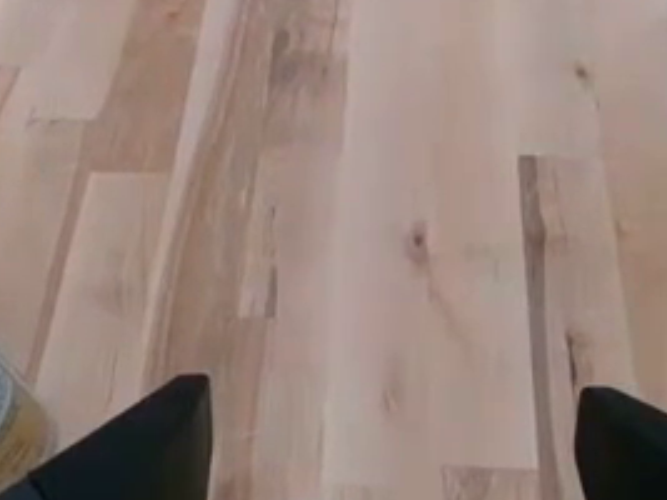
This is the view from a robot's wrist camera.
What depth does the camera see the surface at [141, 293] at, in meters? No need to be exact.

Its depth is about 0.39 meters.

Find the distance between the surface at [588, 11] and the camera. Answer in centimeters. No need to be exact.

Depth: 48 centimeters.

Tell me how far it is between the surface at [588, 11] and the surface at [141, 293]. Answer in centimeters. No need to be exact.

roughly 30 centimeters

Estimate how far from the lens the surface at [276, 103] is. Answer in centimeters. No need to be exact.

I'd say 45 centimeters.

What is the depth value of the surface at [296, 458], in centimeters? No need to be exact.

It's 34 centimeters away.

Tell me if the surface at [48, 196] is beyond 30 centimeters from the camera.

Yes

